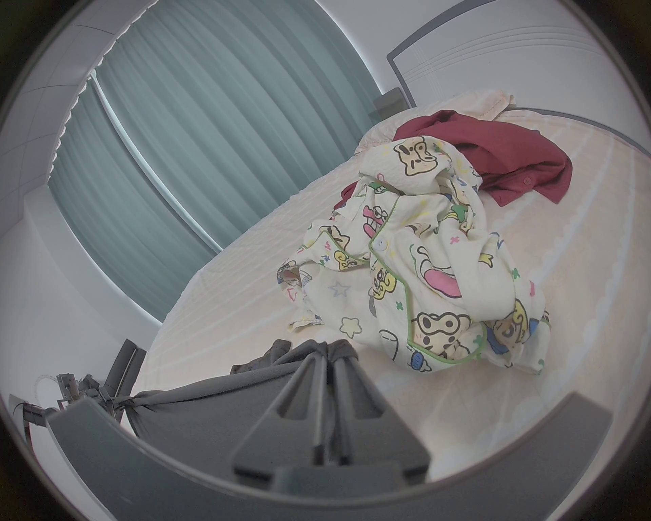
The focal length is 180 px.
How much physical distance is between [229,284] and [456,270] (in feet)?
1.965

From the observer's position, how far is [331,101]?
99.7 centimetres

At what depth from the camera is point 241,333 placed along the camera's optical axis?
11.69 inches

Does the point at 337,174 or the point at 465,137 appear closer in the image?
the point at 465,137

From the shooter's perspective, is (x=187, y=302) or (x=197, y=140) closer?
(x=187, y=302)

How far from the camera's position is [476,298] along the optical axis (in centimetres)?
8.8

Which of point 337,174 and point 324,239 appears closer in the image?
point 324,239

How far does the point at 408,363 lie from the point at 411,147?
195 millimetres

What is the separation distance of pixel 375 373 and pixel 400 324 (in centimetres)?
5.6

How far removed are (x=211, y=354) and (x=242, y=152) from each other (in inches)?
50.41

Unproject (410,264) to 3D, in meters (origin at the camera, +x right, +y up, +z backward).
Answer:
(0.064, -0.003, -0.125)

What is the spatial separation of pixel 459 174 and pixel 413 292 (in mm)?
146

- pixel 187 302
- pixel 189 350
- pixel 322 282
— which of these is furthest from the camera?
pixel 187 302

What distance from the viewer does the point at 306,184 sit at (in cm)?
126.8

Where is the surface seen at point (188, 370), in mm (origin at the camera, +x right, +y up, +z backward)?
(-321, -257, -305)

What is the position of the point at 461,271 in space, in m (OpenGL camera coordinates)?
(0.088, -0.007, -0.096)

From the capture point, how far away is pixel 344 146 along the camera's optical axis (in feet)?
3.876

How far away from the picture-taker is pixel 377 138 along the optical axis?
0.740m

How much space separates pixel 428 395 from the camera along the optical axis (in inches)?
4.01

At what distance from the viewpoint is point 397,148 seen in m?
0.152

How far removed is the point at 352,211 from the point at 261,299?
251 millimetres

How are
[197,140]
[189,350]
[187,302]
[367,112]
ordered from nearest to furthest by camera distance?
[189,350]
[187,302]
[197,140]
[367,112]

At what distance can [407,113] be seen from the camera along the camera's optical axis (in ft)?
2.099
